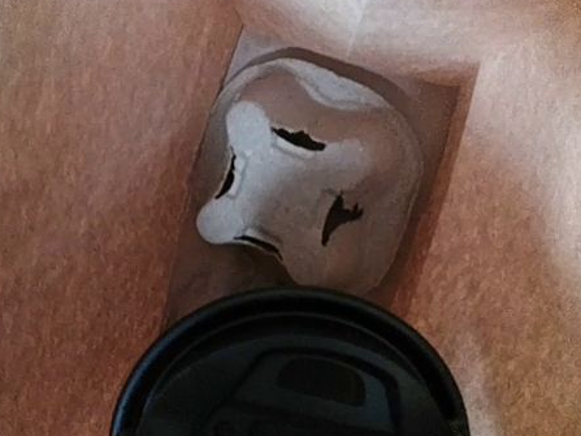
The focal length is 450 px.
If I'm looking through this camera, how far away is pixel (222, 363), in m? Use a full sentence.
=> From the viewpoint of this photo, pixel (222, 363) is 0.084 m away.
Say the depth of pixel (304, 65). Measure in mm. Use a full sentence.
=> Pixel (304, 65) appears at a camera distance of 177 mm.
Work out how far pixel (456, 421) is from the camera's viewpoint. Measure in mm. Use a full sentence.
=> In camera coordinates, pixel (456, 421) has a depth of 84 mm.
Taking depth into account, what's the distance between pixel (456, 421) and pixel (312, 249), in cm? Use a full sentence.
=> Taking depth into account, pixel (456, 421) and pixel (312, 249) are 9.1 cm apart.
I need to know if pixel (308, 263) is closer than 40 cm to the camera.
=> yep
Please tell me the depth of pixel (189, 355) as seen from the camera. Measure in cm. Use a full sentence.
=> Pixel (189, 355) has a depth from the camera of 8.7 cm.
